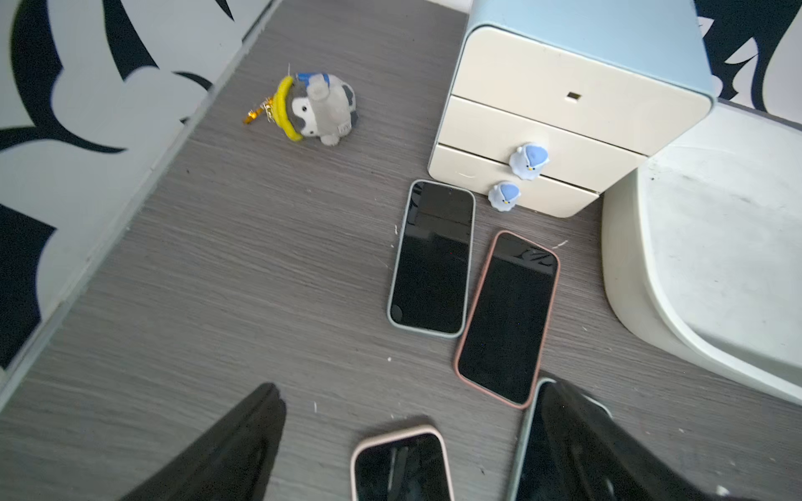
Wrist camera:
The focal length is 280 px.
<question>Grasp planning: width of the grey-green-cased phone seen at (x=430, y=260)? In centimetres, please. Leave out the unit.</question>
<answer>7.5</answer>
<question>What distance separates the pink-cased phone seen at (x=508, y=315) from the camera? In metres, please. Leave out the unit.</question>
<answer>0.275</answer>
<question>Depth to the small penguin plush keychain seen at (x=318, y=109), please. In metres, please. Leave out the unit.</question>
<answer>0.275</answer>
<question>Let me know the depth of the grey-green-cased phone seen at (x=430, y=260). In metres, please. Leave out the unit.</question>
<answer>0.283</answer>
